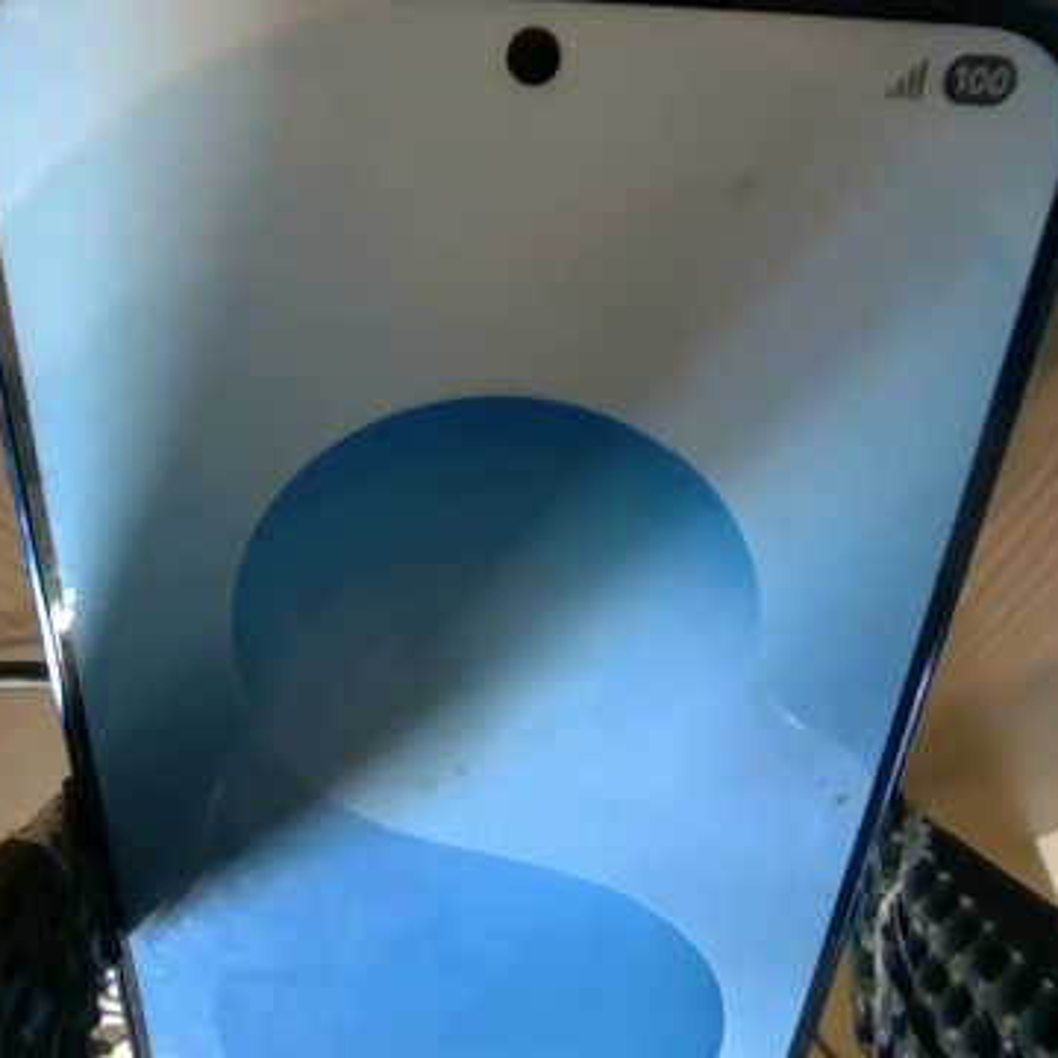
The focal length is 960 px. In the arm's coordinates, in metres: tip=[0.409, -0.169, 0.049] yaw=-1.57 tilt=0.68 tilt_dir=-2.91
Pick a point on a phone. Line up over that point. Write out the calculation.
Phone: pixel (515, 304)
Spot straight below the gripper: (483, 867)
Error right in the picture ≈ 0.008 m
Error up in the picture ≈ 0.047 m
Picture right, in the arm's axes = (cos(yaw), sin(yaw)) = (cos(-1.57), sin(-1.57)) = (0.001, -1.000)
Picture up, in the arm's axes = (-sin(yaw), cos(yaw)) = (1.000, 0.001)
Move = error right · picture right + error up · picture up = 0.008 · (0.001, -1.000) + 0.047 · (1.000, 0.001) = (0.047, -0.008) m
Goal = tip + move = (0.409, -0.169) + (0.047, -0.008) = (0.456, -0.177) m
Distance to move = √(0.047² + (-0.008)²) = 0.048 m
Lined up to begin with (within 0.02 m)? 0.048 ≥ 0.02, so no
